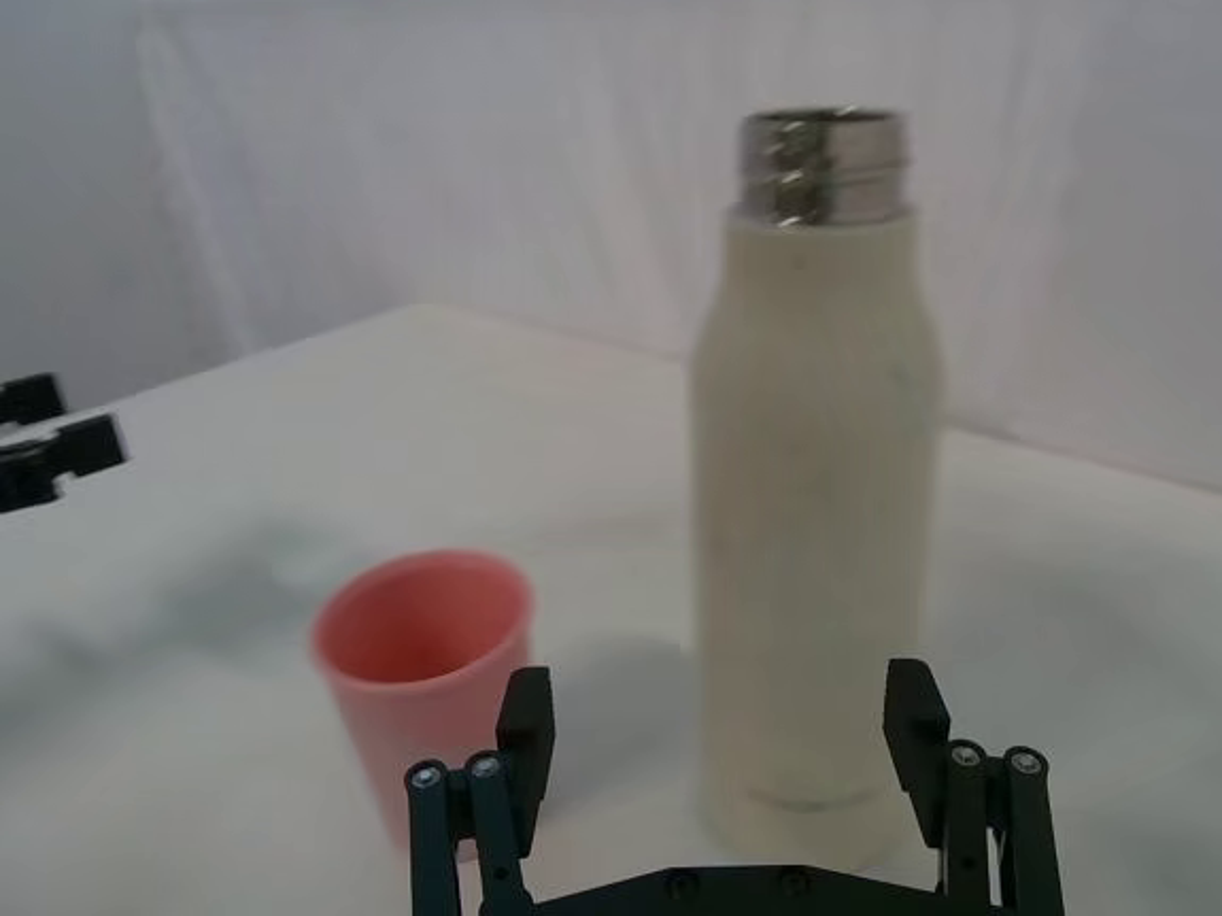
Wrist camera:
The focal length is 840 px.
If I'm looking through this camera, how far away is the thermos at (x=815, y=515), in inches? 8.3in.
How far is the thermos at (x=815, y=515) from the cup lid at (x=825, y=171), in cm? 8.3cm.
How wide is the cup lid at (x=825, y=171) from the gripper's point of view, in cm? 2.6cm.
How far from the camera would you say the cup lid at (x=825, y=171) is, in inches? 7.3in.
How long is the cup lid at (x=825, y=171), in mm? 38mm.
